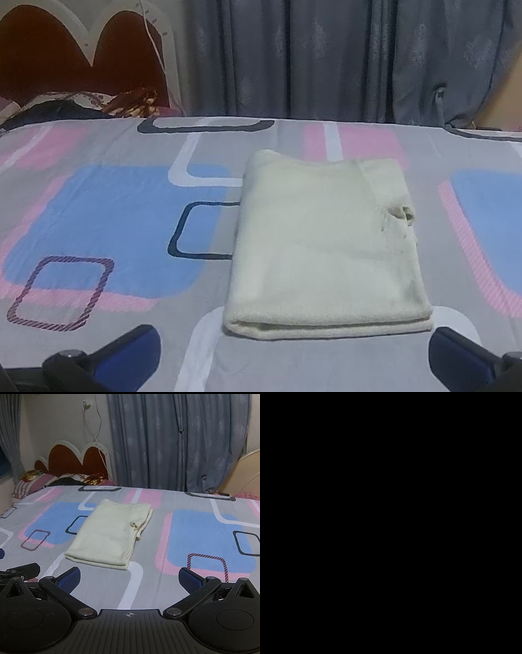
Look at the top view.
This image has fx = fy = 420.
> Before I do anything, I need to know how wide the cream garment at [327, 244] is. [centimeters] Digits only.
19.3
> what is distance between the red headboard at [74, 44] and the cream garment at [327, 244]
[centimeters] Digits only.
160.2
